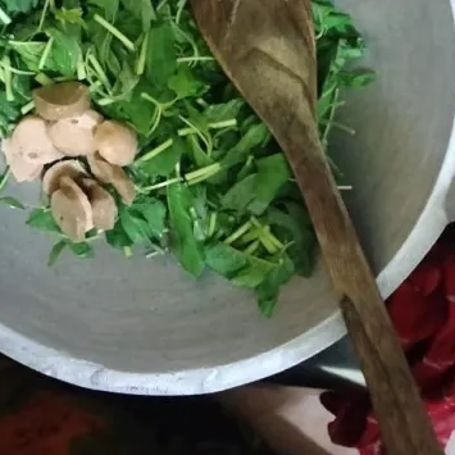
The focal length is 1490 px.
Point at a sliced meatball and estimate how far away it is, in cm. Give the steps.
Position in the image: (30, 149)
Endpoints: (21, 181), (36, 115)
Size in the image = √((36 - 21)² + (181 - 115)²) = 68 px
Real size ≈ 3.6 cm
Distance = focal length · real size / size in the image = 1490 · 3.6 / 68 = 78.9 cm
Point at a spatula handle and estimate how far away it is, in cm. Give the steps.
Position in the image: (367, 315)
Endpoints: (308, 154), (418, 454)
Size in the image = √((418 - 308)² + (454 - 154)²) = 320 px
Real size ≈ 15.4 cm
Distance = focal length · real size / size in the image = 1490 · 15.4 / 320 = 71.7 cm
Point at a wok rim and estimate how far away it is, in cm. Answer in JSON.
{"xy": [23, 341], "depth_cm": 74.6}
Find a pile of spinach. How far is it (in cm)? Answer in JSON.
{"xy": [130, 62], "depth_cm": 81.0}
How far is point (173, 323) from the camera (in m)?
0.798
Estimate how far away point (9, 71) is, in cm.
81.7
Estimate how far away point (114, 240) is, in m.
0.827
